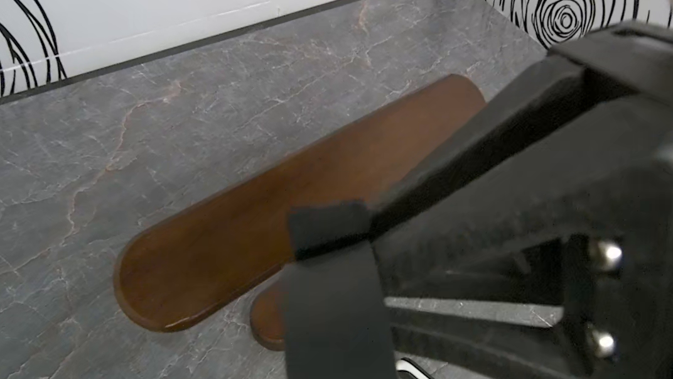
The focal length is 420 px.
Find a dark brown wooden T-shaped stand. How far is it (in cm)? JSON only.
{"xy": [212, 251], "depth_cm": 19.6}
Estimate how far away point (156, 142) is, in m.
0.413
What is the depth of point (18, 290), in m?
0.318
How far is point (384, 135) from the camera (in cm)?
25.2
